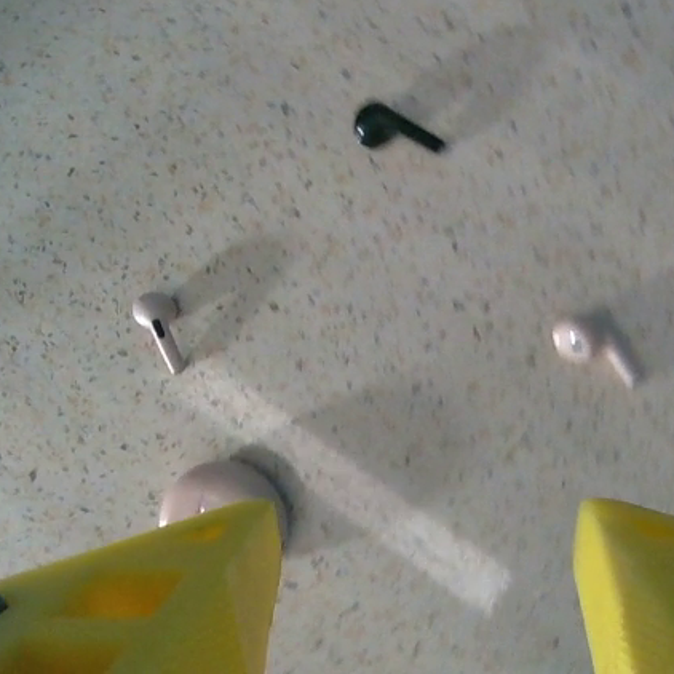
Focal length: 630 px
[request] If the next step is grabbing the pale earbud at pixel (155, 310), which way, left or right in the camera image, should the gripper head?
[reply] Left.
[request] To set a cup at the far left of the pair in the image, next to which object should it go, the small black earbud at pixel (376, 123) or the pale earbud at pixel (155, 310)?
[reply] The pale earbud.
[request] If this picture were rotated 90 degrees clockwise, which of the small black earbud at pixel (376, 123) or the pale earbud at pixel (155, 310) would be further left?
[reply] The pale earbud.
